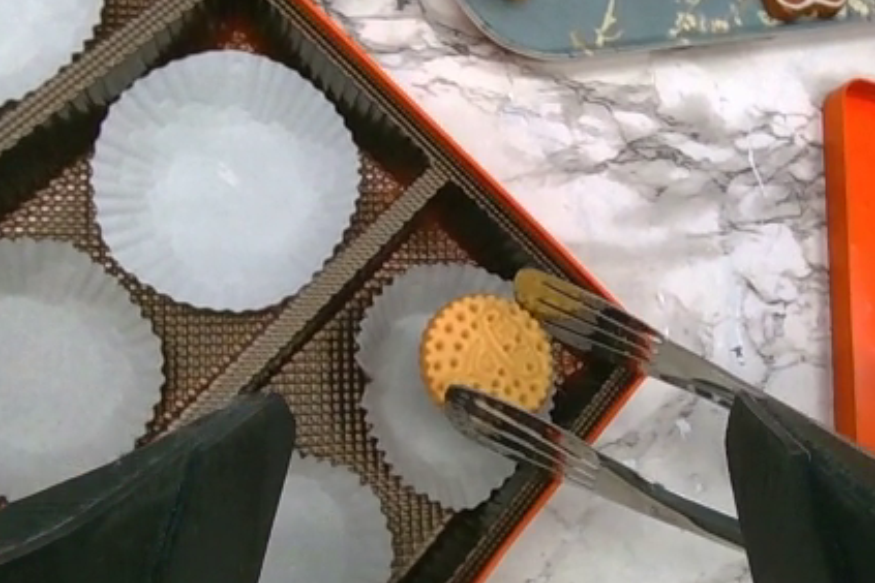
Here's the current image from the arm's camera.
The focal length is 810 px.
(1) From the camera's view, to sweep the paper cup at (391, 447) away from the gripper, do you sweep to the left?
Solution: Yes.
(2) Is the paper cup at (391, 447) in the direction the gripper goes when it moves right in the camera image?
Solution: No.
